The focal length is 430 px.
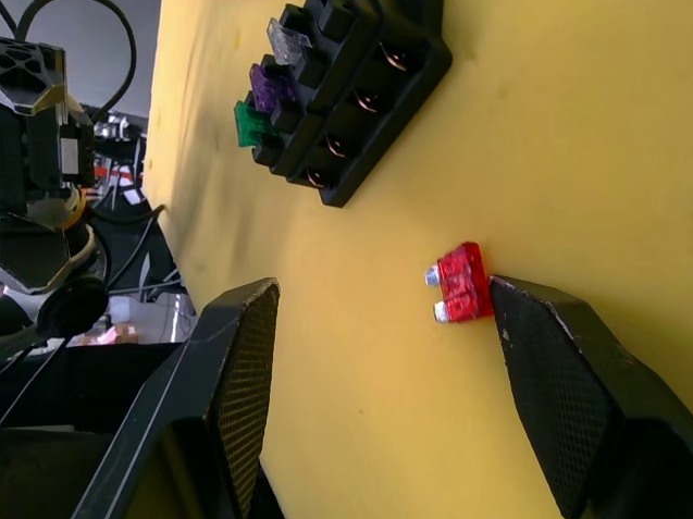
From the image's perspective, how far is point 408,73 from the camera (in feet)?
0.402

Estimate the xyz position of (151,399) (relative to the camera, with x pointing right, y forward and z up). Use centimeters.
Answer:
(-2.8, 6.2, -2.0)

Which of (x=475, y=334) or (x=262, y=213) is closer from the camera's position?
(x=475, y=334)

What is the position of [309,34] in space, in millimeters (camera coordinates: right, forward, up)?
(-11, 130, 68)

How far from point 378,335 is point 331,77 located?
80 mm

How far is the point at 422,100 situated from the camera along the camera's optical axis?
12.8 centimetres

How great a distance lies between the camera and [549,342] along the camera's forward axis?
0.243ft

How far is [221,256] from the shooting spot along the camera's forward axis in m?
0.274

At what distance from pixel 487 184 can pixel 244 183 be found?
6.69 inches

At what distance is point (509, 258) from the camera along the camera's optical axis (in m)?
0.100

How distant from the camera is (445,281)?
109 mm

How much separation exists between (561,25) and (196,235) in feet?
0.943

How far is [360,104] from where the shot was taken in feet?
0.419

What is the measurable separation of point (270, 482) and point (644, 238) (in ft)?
0.608

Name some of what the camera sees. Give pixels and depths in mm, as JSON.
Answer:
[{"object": "red fuse", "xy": [460, 283], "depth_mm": 105}, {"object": "green fuse", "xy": [251, 123], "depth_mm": 142}]

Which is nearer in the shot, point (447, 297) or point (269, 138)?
point (447, 297)

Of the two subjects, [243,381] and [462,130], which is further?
[462,130]

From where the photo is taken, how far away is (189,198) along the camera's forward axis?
349 millimetres
